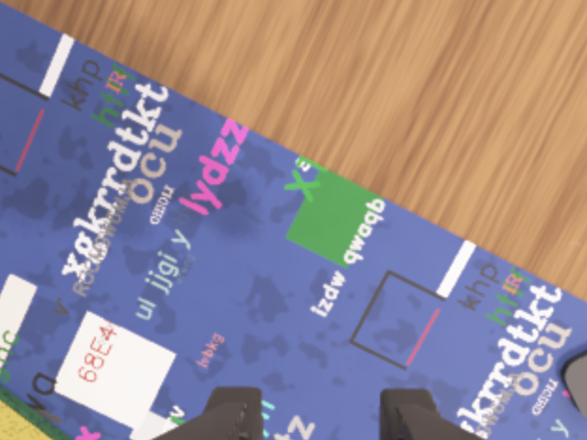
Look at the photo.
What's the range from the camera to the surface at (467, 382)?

0.197 m

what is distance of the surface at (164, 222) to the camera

0.196 m

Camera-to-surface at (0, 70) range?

0.193 m

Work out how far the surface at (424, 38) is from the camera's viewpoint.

0.188 m

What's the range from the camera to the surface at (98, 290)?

0.199 m

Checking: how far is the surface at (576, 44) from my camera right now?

0.187 m

